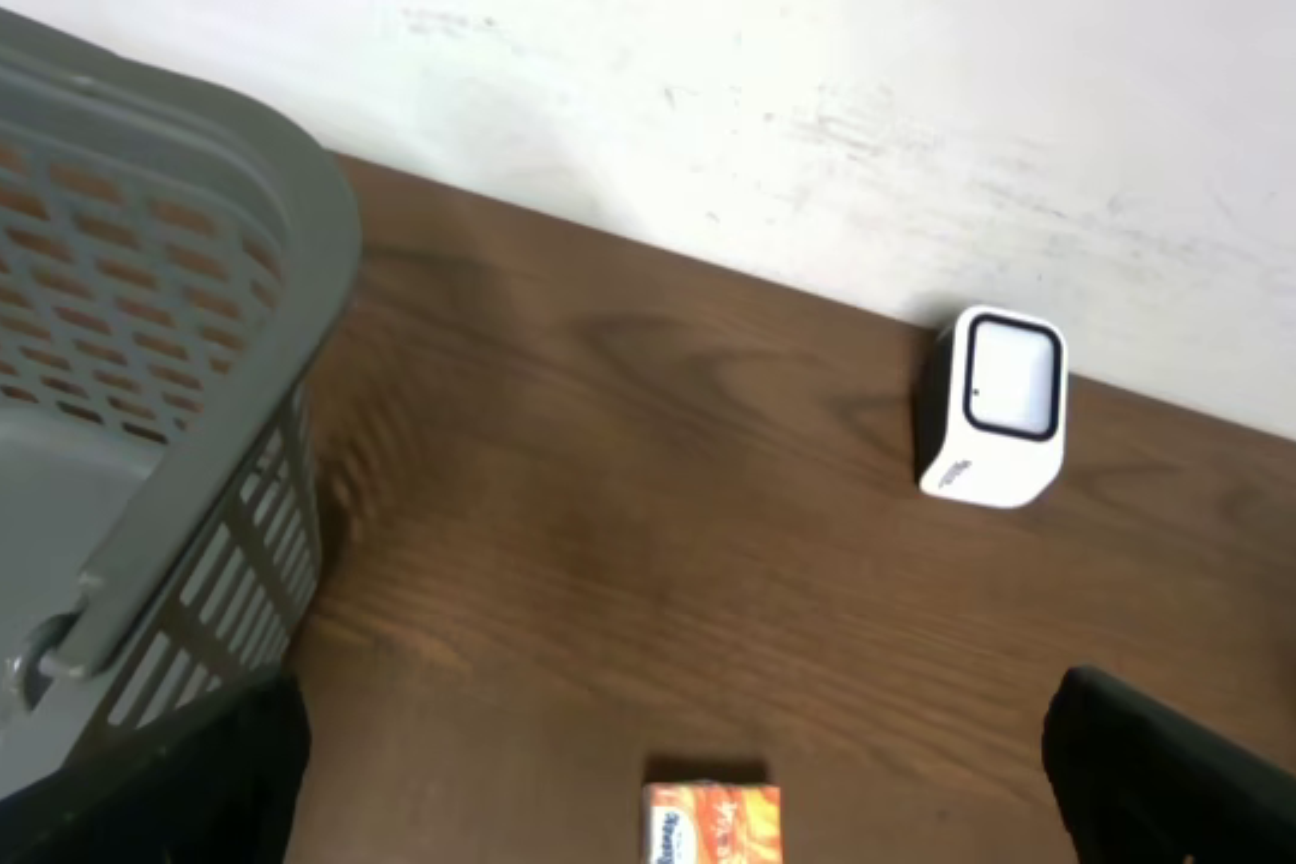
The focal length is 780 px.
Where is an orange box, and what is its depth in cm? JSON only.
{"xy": [716, 824], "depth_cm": 40.3}
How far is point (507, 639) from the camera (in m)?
0.456
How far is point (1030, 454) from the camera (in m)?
0.524
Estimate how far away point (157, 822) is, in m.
0.072
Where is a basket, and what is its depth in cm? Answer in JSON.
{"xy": [37, 562], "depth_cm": 41.4}
